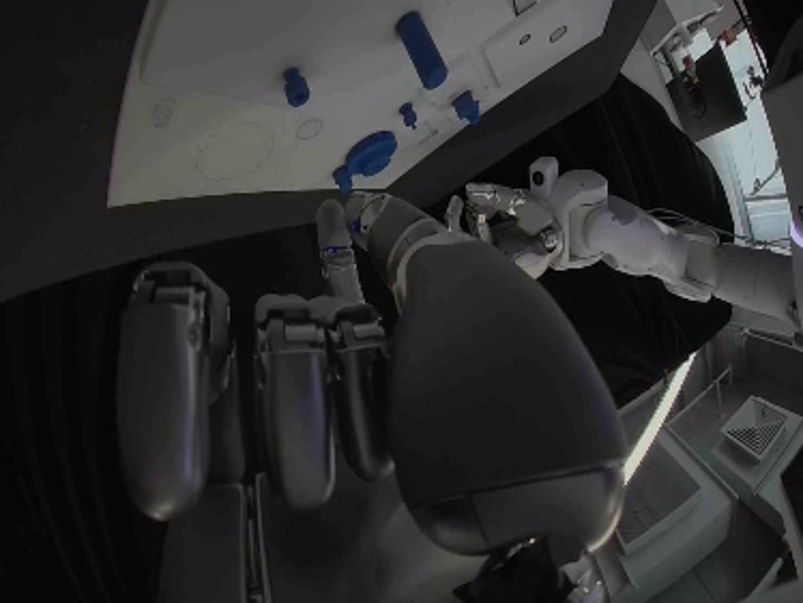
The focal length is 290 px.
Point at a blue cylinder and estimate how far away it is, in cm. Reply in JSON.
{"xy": [411, 26], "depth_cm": 14.5}
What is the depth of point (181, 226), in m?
0.23
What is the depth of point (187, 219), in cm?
22.3
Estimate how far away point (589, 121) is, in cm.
113.4
